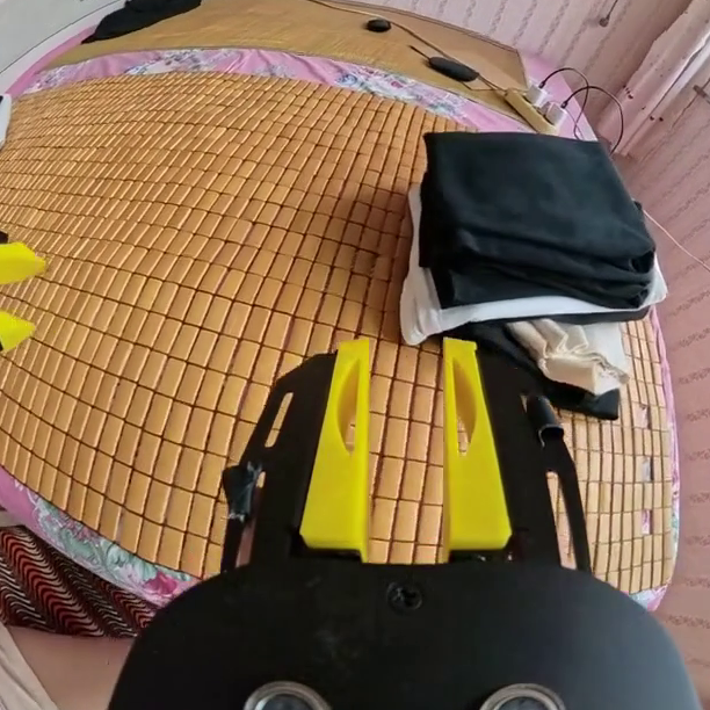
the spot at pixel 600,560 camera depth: 29 centimetres
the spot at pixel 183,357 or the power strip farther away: the power strip
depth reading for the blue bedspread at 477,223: not in frame
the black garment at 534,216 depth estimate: 29 centimetres
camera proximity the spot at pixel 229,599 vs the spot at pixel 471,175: the spot at pixel 229,599
